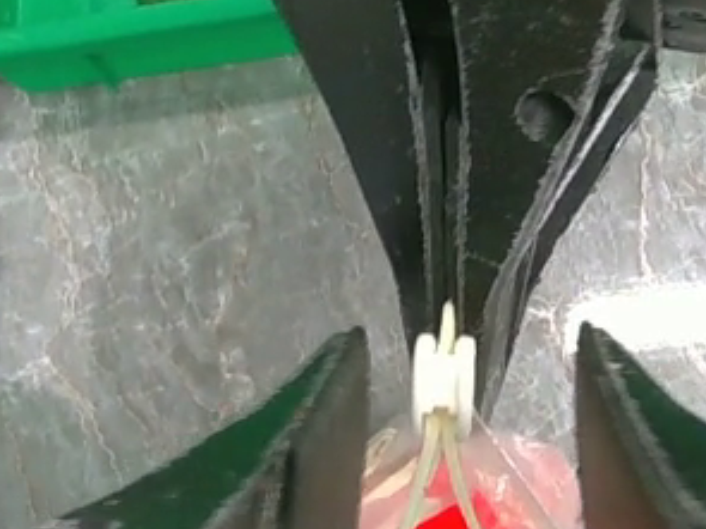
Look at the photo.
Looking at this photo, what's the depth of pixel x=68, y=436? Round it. 0.40 metres
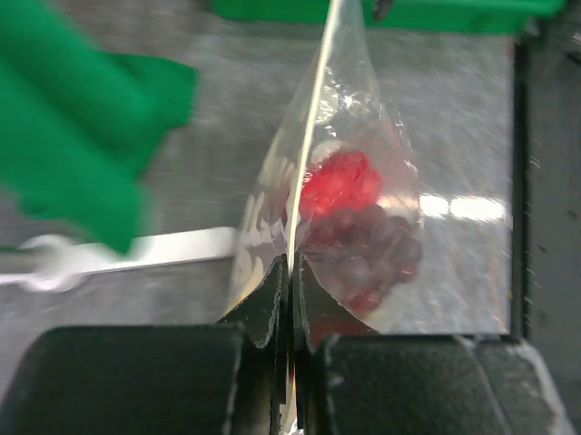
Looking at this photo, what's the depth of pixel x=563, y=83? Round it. 0.40 metres
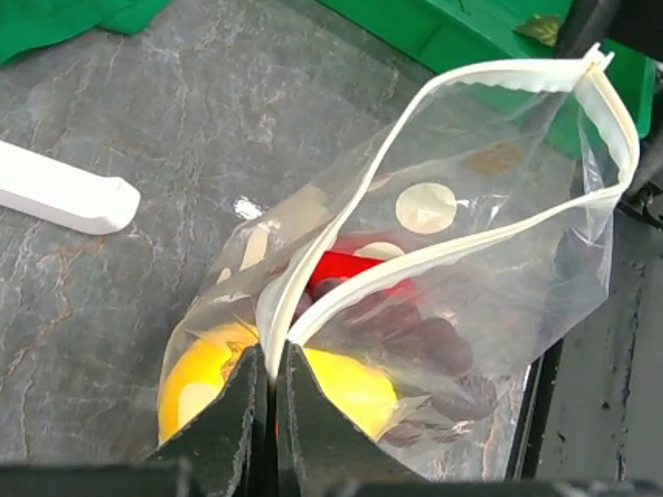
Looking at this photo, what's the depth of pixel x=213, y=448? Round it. 0.09 metres
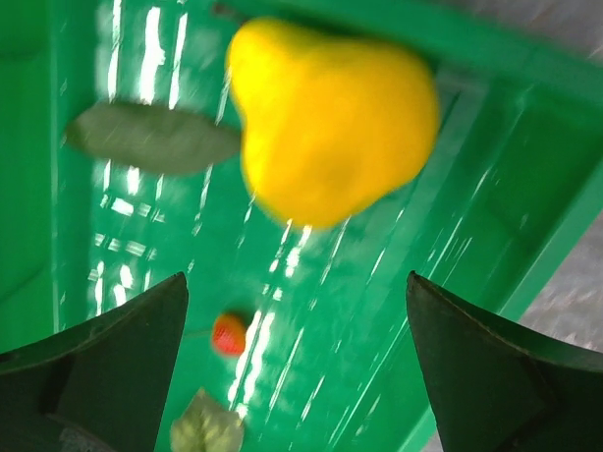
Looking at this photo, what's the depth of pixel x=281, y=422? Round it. 0.29 metres
